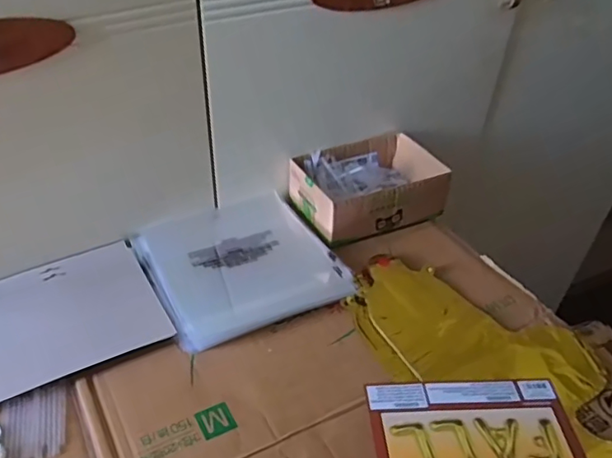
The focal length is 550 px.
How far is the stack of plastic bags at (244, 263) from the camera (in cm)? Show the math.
Opposite edges: (156, 294), (317, 236)
Real size ~ 21.3 cm
Size in the image = sqrt((317 - 156)**2 + (294 - 236)**2) = 171 px
Depth = focal length * real size / size in the image = 550 * 21.3 / 171 = 68.5 cm
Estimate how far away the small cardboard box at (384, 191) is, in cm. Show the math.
Opposite edges: (295, 208), (449, 168)
Real size ~ 21.7 cm
Size in the image = sqrt((449 - 295)**2 + (208 - 168)**2) = 159 px
Depth = focal length * real size / size in the image = 550 * 21.7 / 159 = 75.1 cm
